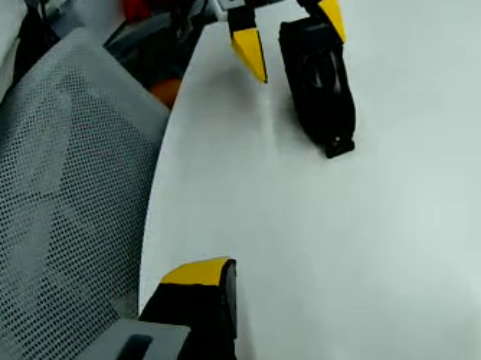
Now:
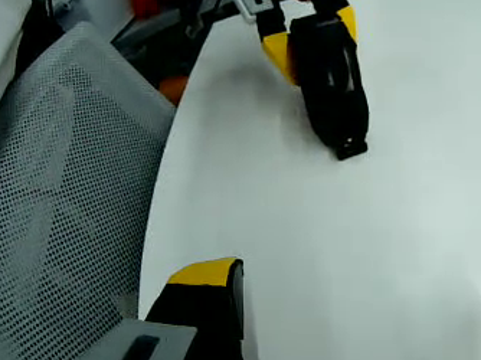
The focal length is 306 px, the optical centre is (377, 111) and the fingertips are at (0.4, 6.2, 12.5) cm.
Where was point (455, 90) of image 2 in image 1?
[441, 89]
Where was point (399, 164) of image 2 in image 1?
[386, 164]
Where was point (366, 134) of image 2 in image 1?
[353, 133]
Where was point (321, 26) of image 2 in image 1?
[311, 30]
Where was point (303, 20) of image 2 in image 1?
[293, 24]
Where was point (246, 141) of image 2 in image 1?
[239, 143]
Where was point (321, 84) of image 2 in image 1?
[309, 85]
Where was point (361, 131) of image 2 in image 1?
[349, 130]
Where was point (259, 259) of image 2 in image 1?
[254, 260]
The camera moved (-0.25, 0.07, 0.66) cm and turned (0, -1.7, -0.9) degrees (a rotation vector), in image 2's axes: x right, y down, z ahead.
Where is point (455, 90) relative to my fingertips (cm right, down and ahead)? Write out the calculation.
Match in image 1: (441, 89)
Lens distortion: small
Without the rotation = (441, 89) rotated by (0, 1.7, 0.9) degrees = (451, 90)
Parallax in x = 451 - 455 = -4 px, too small to triangulate
Depth by eye ≈ 27.0 cm
Right of the camera ≈ 7.1 cm
Down from the camera ≈ -1.9 cm
From the fingertips = (right, down, depth) - fingertips = (7.1, -1.9, 27.0) - (0.4, 6.2, 12.5) = (6.7, -8.1, 14.5) cm
If I closed now, would that point be between the fingertips? no
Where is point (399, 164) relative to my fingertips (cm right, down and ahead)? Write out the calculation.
Match in image 1: (386, 164)
Lens distortion: small
Without the rotation = (386, 164) rotated by (0, 1.7, 0.9) degrees = (394, 164)
Parallax in x = 394 - 399 = -5 px, too small to triangulate
Depth by eye ≈ 21.4 cm
Right of the camera = (x - centre x) · depth / focal length = (399 - 377) · 21.4 / 306 = 1.5 cm
Down from the camera = (y - centre y) · depth / focal length = (164 - 111) · 21.4 / 306 = 3.7 cm
From the fingertips = (right, down, depth) - fingertips = (1.5, 3.7, 21.4) - (0.4, 6.2, 12.5) = (1.1, -2.5, 8.9) cm
If I closed now, would that point be between the fingertips? no
